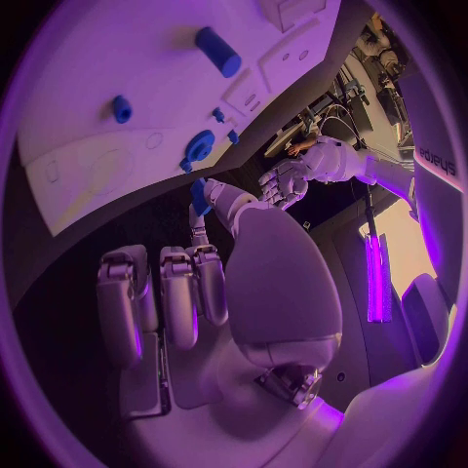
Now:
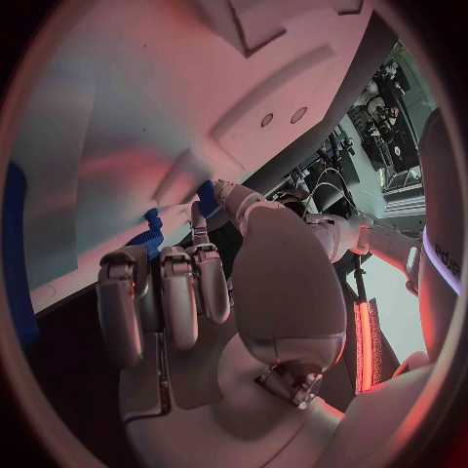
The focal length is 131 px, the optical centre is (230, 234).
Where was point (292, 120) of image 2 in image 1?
[299, 59]
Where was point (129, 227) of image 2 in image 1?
[201, 118]
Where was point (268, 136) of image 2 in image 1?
[285, 68]
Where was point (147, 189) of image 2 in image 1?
[222, 88]
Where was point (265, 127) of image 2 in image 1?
[284, 62]
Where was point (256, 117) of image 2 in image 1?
[280, 55]
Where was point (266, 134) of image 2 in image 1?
[284, 66]
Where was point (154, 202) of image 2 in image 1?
[220, 101]
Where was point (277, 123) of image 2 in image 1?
[290, 60]
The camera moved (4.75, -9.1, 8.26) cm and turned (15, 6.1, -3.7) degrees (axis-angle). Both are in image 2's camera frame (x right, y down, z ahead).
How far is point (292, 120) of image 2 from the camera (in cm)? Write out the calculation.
In image 1: (299, 59)
Lens distortion: too large to triangulate
Depth: about 11.3 cm
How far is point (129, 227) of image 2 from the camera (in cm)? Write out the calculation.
In image 1: (201, 118)
Lens distortion: too large to triangulate
Depth: about 10.9 cm
